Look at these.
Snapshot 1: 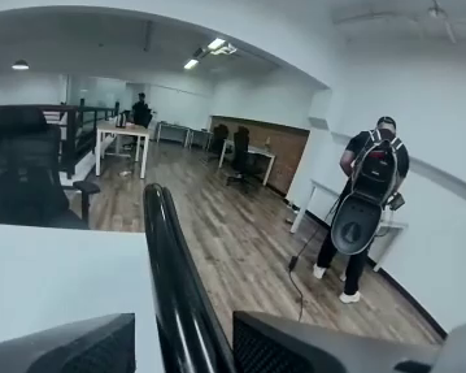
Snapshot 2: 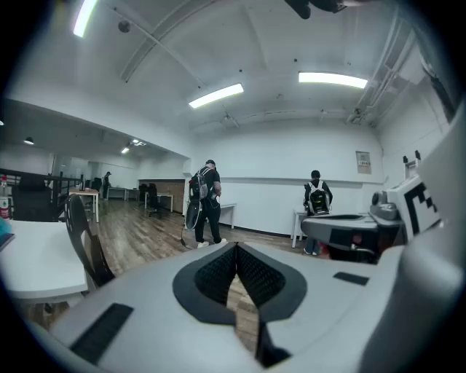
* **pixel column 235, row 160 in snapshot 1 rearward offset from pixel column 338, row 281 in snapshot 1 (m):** 2.03
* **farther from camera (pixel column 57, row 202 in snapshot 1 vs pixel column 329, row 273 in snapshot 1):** pixel column 329, row 273 in snapshot 1
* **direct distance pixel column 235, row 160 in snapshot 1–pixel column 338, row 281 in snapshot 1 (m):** 2.73
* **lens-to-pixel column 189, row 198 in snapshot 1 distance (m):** 2.76
